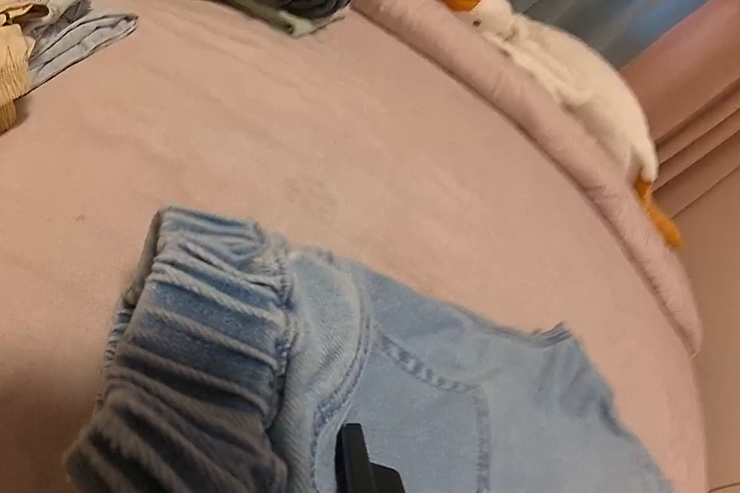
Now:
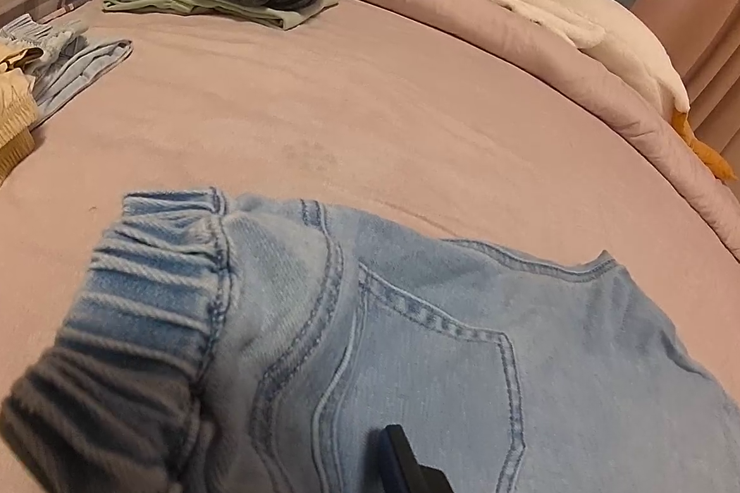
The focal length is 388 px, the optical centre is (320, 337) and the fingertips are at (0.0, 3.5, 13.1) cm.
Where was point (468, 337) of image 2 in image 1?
[448, 387]
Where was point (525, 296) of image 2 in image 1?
[493, 354]
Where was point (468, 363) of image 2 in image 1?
[448, 409]
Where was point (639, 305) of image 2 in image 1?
[585, 373]
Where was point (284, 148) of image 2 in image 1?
[287, 179]
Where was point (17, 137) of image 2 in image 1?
[0, 109]
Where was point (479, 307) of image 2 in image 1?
[456, 360]
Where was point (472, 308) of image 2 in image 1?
[451, 361]
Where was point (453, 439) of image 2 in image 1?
[434, 478]
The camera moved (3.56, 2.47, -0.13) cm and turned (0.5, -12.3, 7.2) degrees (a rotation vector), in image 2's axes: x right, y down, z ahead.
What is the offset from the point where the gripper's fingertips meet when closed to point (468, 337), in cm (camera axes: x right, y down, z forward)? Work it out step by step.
Match in image 1: (448, 387)
Lens distortion: small
Without the rotation = (448, 387) rotated by (-0.5, 12.3, -7.2) degrees = (555, 372)
Shift in x = 555 − 468 = 87 px
Pixels from centre = 555 − 320 = 235 px
Depth = (focal length × move right − pixels from centre × move ahead) / shift = (388 × 3.56 − 235 × (-0.13)) / 87 = (1381.28 − (-30.55)) / 87 = 1411.83 / 87 = 16.2 cm
Right of the camera ≈ 6.5 cm
Down from the camera ≈ 0.0 cm
Offset = (right, down, depth) − fingertips = (6.5, 0.0, 16.2) − (0.0, 3.5, 13.1) = (6.5, -3.5, 3.1) cm
Between the fingers? no
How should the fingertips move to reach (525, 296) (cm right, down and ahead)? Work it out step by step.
Match in image 1: (493, 354)
Lens distortion: too large to triangulate
Depth ≈ 18.3 cm
Right of the camera ≈ 10.8 cm
Down from the camera ≈ -2.2 cm
Offset = (right, down, depth) − fingertips = (10.8, -2.2, 18.3) − (0.0, 3.5, 13.1) = (10.8, -5.7, 5.2) cm
Between the fingers? no
